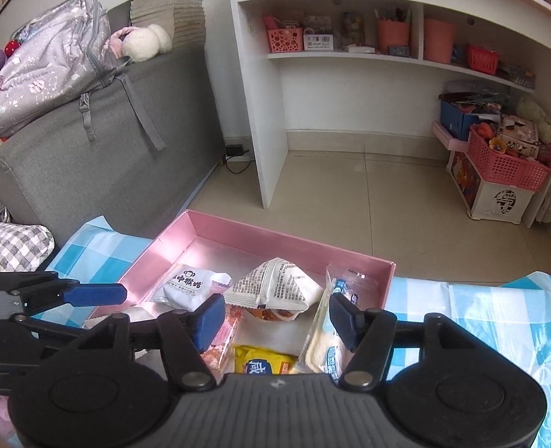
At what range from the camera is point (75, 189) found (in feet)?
1.450

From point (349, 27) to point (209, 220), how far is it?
2.674 feet

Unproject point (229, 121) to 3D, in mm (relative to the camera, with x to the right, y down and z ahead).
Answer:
(-189, -424, 1076)

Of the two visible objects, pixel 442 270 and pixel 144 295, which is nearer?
pixel 144 295

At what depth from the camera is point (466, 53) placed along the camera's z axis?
0.623 m

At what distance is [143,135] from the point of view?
24.56 inches

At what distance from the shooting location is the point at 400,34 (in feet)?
2.152

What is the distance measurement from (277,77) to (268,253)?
0.812 m

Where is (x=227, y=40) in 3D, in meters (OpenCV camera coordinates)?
(-0.177, -0.687, 0.849)

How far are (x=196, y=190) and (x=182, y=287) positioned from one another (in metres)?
0.707

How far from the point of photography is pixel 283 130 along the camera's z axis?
1058 millimetres

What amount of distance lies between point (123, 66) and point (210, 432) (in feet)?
2.251

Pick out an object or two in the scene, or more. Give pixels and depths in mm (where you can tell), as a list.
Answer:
- clear-wrapped cream bar (325, 338)
- yellow packet (264, 362): 198 mm

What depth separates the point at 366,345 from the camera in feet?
0.231

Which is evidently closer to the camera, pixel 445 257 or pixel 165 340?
pixel 165 340

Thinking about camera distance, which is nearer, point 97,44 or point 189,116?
point 97,44

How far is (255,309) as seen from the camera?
229 millimetres

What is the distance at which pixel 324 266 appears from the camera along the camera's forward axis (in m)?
0.273
